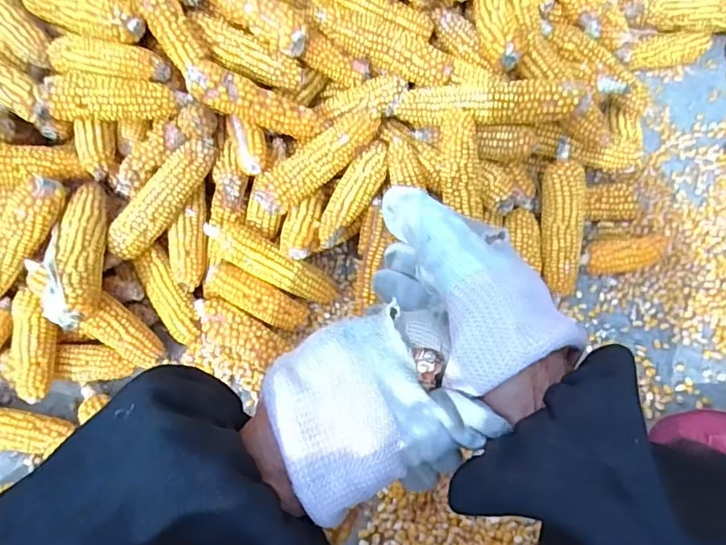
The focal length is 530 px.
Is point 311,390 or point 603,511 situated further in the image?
point 311,390

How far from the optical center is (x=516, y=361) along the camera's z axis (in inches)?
7.94

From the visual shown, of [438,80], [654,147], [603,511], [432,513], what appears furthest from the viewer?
[654,147]

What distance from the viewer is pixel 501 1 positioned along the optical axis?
0.66 m

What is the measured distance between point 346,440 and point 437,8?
0.68m

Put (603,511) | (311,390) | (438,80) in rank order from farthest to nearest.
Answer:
(438,80)
(311,390)
(603,511)

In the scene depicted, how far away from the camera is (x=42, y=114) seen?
645 millimetres

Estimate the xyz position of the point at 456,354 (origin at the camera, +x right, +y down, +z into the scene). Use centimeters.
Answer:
(3.8, 3.3, 21.4)

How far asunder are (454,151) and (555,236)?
176 millimetres

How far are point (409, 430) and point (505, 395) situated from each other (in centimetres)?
4.0

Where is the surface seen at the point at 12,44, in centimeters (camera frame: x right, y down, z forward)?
(-44.5, -29.0, 67.5)

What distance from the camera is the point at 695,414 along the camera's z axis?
60.5 centimetres

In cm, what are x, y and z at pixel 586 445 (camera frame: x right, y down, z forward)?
(6.7, 5.2, 15.9)

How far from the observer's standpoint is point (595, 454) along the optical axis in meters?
0.16

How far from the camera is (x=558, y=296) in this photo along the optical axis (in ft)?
2.26

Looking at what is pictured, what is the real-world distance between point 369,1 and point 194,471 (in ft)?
2.08

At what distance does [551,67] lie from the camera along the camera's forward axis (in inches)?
26.44

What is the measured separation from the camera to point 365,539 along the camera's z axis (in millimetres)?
596

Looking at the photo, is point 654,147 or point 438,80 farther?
point 654,147

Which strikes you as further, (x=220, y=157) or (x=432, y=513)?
(x=220, y=157)

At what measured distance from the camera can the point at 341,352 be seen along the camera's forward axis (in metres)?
0.21

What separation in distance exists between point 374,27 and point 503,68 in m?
0.17

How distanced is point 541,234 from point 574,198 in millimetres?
60
